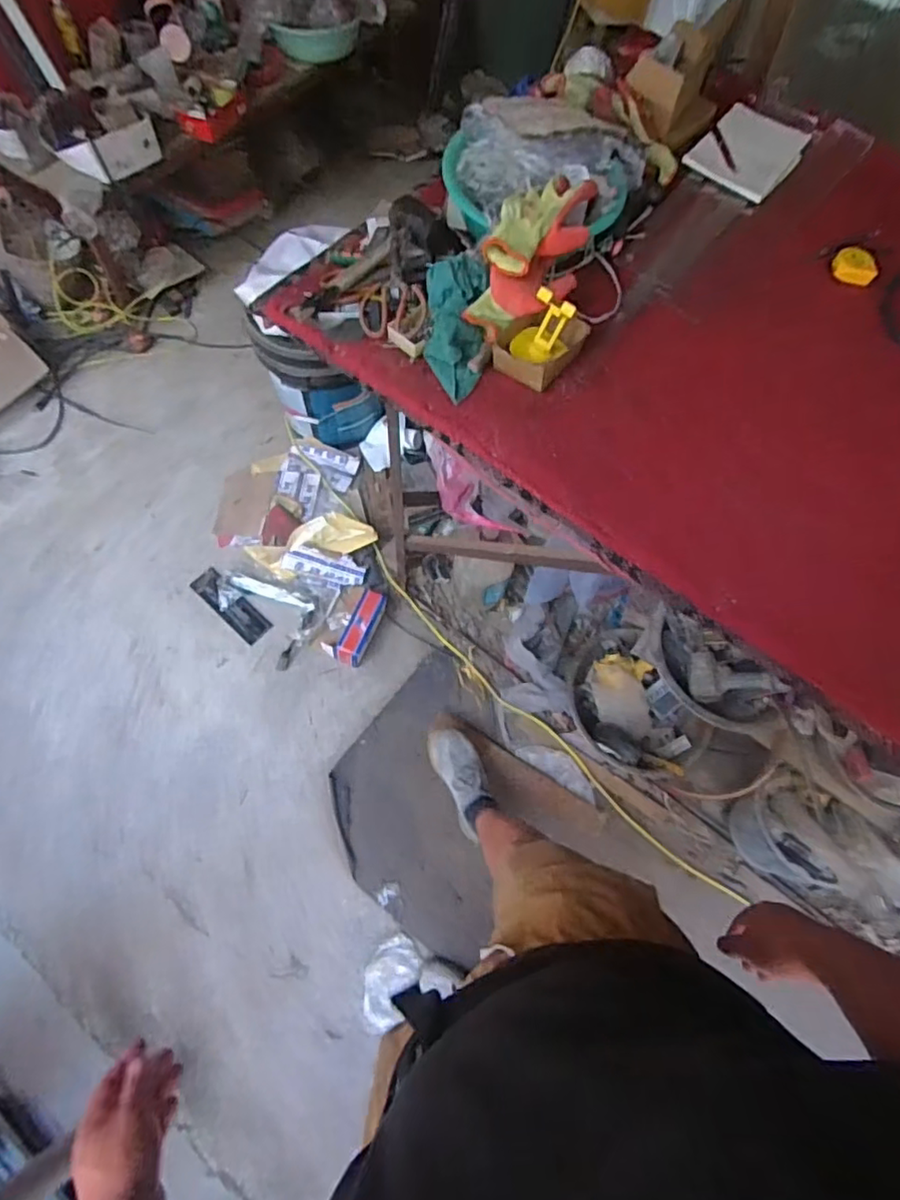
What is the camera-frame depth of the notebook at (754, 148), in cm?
125.5
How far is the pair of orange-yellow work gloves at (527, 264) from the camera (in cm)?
97.9
